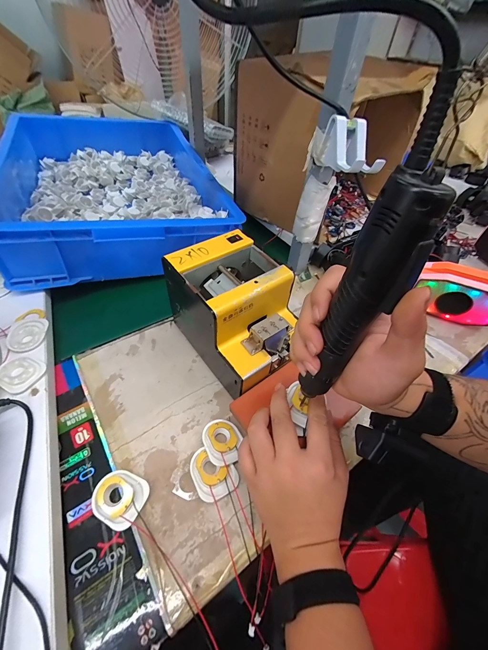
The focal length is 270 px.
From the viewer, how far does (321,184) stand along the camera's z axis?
430 millimetres

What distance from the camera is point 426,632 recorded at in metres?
0.387

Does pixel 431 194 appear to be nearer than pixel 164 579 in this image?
Yes

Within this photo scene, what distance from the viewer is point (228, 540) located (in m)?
0.283

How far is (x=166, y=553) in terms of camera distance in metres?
0.276

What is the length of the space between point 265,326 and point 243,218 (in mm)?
261

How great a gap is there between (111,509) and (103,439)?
0.084 metres

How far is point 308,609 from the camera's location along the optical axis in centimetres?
21.5

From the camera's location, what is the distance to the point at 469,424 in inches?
9.67

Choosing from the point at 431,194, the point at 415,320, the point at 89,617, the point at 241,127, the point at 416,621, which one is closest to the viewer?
the point at 431,194

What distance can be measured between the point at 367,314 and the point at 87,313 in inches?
21.20

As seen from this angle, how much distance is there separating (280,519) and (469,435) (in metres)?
0.193

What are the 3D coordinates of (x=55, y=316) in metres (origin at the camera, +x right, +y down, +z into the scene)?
(-0.358, -0.017, 0.519)

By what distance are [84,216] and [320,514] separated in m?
0.658

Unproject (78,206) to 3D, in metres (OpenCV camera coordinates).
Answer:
(-0.362, -0.259, 0.597)

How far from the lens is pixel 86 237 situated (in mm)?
423

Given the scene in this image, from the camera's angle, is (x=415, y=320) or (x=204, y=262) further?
(x=204, y=262)

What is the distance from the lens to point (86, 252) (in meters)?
0.448

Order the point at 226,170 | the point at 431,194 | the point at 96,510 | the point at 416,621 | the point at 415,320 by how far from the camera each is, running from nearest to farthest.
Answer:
the point at 431,194 < the point at 415,320 < the point at 96,510 < the point at 416,621 < the point at 226,170

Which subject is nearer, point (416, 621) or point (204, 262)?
point (204, 262)

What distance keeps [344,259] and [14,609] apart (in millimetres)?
624

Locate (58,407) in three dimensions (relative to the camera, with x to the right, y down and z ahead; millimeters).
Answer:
(-249, 110, 366)

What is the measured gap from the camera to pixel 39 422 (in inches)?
12.99
